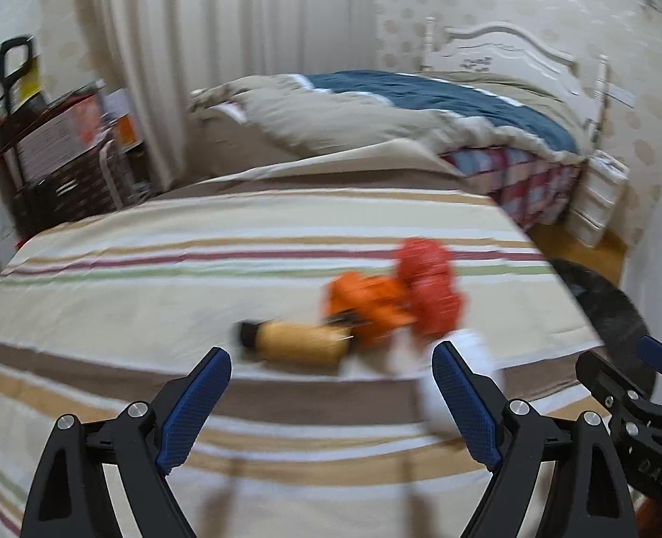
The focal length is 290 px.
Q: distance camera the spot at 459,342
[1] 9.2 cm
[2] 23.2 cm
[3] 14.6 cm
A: [3] 14.6 cm
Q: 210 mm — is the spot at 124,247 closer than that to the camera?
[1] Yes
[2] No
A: [2] No
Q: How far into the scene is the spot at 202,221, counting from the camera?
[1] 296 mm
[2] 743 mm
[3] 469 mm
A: [1] 296 mm
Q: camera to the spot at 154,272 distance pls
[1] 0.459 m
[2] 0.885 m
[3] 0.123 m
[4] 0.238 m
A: [4] 0.238 m
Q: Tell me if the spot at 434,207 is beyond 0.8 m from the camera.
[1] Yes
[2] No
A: [2] No
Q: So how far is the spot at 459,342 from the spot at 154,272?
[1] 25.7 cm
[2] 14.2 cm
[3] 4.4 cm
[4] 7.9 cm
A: [1] 25.7 cm
